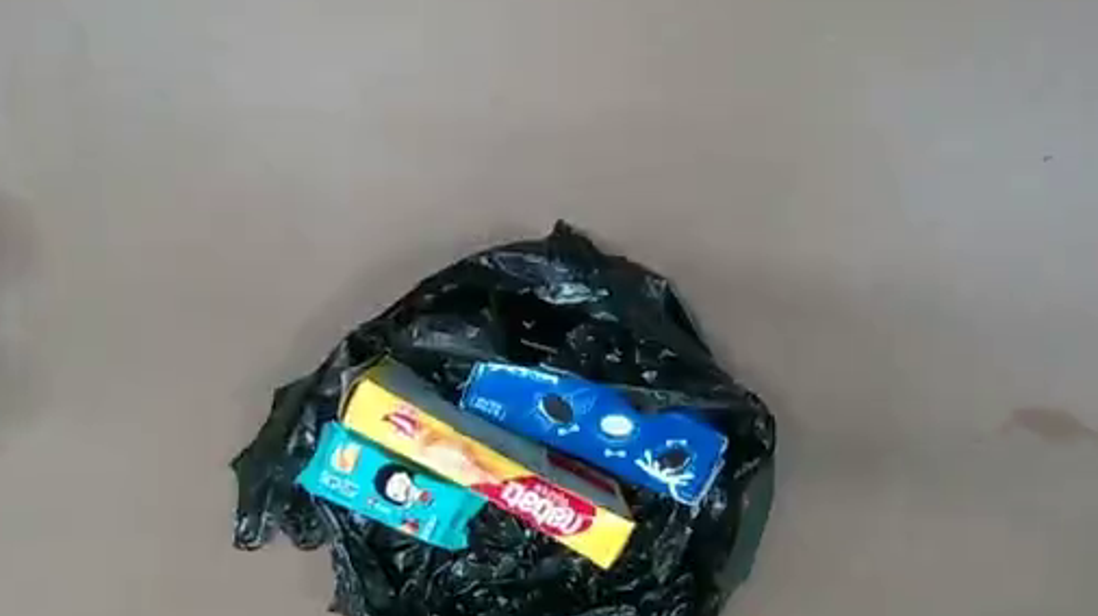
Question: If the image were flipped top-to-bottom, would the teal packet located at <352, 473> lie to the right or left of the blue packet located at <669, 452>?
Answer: Left.

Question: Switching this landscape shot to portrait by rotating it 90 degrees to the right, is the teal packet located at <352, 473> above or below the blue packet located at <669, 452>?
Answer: Above.

